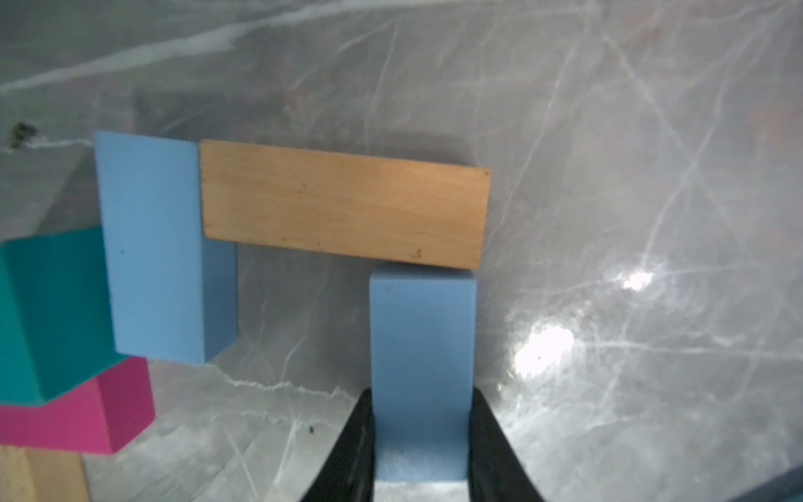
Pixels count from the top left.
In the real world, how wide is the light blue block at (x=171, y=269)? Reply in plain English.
Somewhere near 0.029 m.

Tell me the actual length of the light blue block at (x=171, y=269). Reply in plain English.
Somewhere around 0.059 m.

